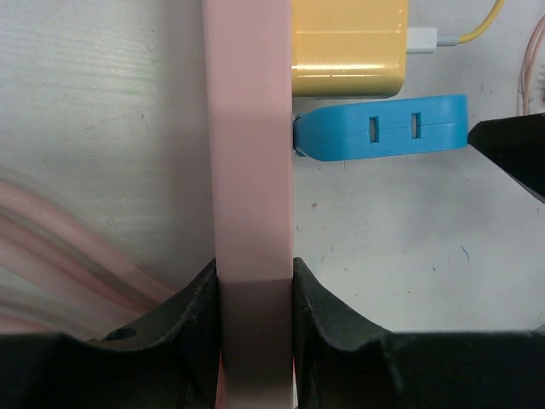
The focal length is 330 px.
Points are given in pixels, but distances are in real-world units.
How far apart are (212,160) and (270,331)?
0.06m

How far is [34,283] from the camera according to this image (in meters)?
0.12

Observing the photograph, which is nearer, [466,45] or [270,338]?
[270,338]

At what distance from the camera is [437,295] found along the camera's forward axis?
0.27 m

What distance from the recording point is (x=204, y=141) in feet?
0.47

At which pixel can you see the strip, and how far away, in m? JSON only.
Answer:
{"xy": [251, 153], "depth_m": 0.106}

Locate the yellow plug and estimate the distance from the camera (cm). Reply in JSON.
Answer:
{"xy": [349, 47], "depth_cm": 11.2}

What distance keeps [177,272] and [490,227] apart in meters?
0.28

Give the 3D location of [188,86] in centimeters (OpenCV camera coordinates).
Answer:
(-3.6, -4.9, 13.5)

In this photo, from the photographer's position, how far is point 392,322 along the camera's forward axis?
0.25 m

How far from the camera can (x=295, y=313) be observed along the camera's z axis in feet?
0.29

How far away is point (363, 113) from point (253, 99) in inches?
1.32

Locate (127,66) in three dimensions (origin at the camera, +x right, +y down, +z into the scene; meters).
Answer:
(-0.056, -0.052, 0.122)

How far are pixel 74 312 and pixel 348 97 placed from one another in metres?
0.14

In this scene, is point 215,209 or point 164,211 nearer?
point 215,209

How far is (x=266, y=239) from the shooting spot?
11.2 cm

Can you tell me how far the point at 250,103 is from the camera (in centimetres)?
10.3

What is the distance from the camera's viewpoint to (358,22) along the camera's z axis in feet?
0.37

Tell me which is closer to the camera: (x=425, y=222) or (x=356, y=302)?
(x=356, y=302)

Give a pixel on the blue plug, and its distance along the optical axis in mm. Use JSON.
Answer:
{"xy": [383, 128], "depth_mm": 96}
